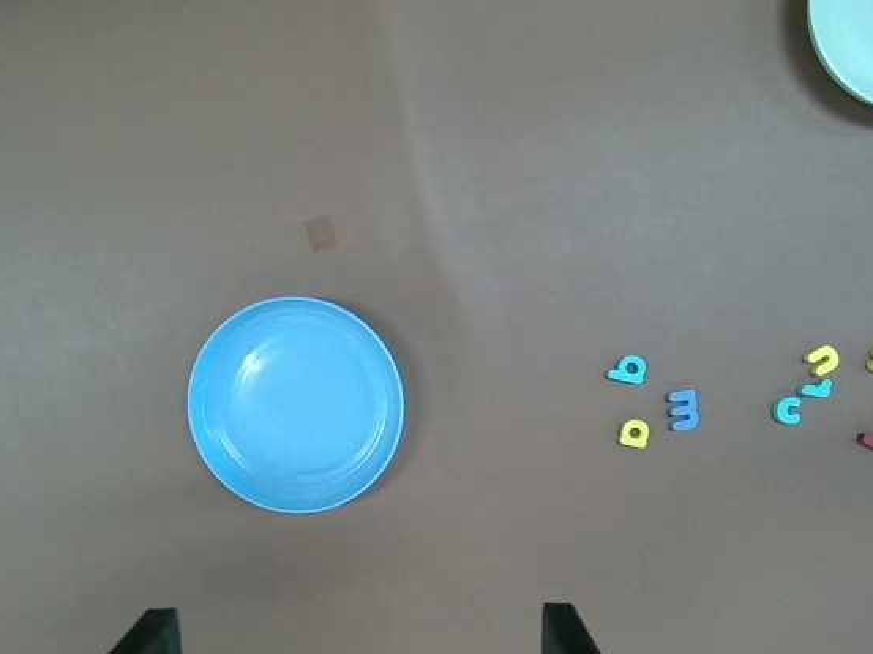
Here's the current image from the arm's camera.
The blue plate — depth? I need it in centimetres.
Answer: ~57.4 centimeters
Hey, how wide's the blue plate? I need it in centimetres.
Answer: ~19.9 centimeters
